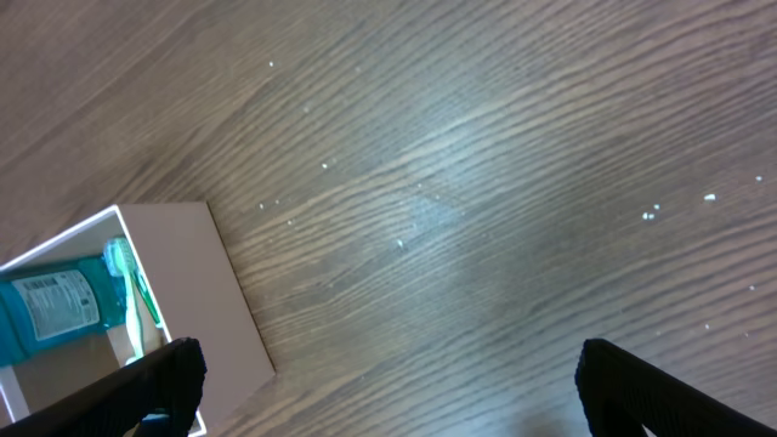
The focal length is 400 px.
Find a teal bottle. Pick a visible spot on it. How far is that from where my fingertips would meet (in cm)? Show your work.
Where the fingertips would meet: pixel (384, 361), depth: about 9.5 cm
Teal bottle: pixel (61, 299), depth: about 35.6 cm
Ahead = object depth - fingertip depth = 35.6 - 9.5 = 26.1 cm
Right of the fingertips: about -29.6 cm
Down from the fingertips: about 4.0 cm
Straight-line distance = sqrt(ahead^2 + right^2 + down^2) = sqrt(26.1^2 + (-29.6)^2 + 4.0^2) = 39.7 cm
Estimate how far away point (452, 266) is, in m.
0.339
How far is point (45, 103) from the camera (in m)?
0.441
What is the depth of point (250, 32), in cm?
37.3
